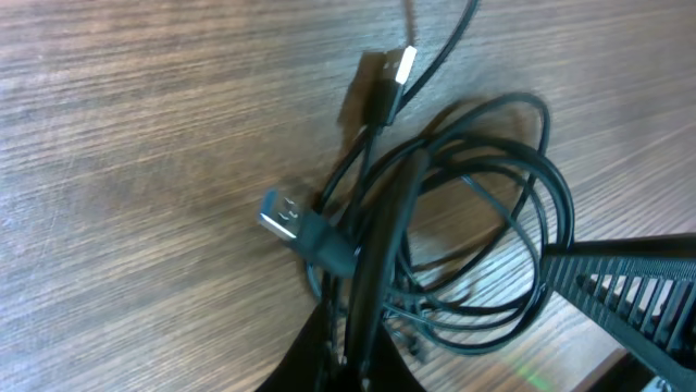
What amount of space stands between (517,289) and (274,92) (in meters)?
0.196

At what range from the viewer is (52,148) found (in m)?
0.096

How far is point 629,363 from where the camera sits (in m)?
0.345

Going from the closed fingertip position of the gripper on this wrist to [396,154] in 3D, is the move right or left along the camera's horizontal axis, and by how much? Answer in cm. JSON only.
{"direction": "right", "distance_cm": 2.1}

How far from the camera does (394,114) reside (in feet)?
0.462

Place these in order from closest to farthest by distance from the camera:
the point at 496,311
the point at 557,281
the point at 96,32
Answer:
1. the point at 96,32
2. the point at 557,281
3. the point at 496,311

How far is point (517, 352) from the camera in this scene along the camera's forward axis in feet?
0.809

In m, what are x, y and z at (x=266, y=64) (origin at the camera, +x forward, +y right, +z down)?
(0.119, -0.028, -0.045)

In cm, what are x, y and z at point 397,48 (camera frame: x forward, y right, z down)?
(14.2, 2.0, -6.0)

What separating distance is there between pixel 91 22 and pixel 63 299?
81 mm

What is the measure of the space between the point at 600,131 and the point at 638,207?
0.341ft

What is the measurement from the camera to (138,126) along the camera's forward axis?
0.105m

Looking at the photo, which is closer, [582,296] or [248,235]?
[248,235]

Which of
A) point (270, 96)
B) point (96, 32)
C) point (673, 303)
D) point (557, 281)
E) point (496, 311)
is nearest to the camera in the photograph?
point (96, 32)

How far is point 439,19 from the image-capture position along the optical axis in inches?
5.83

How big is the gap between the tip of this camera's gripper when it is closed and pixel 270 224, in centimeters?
4.7

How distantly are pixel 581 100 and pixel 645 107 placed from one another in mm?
84

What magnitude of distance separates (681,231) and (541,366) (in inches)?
8.58

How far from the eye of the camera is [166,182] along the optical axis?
0.112 meters

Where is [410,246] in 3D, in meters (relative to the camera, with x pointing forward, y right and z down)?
(0.171, 0.030, 0.024)

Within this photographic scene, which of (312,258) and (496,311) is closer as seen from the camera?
(312,258)

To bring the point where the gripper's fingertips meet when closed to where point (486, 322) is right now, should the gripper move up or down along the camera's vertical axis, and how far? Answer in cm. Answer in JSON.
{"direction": "down", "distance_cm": 4.4}

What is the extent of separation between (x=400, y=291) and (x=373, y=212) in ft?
0.140

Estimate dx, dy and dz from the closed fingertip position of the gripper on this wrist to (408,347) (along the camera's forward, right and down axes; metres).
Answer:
(0.094, 0.033, 0.047)

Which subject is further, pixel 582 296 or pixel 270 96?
pixel 582 296

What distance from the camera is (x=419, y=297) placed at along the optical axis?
0.175 metres

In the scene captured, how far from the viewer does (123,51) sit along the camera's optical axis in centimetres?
9.9
